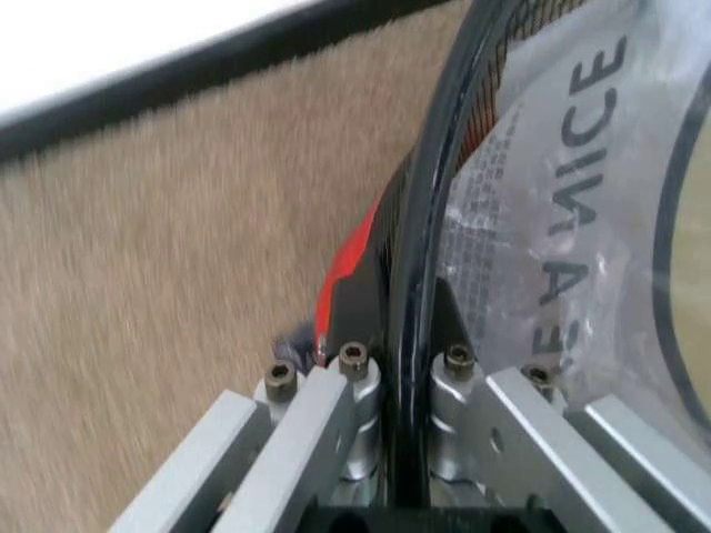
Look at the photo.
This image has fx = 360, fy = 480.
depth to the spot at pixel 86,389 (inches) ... 13.4
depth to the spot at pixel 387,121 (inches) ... 15.2
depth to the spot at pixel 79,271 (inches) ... 13.9
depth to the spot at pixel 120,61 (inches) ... 12.0
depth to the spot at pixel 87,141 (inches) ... 14.2
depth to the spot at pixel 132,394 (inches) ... 13.5
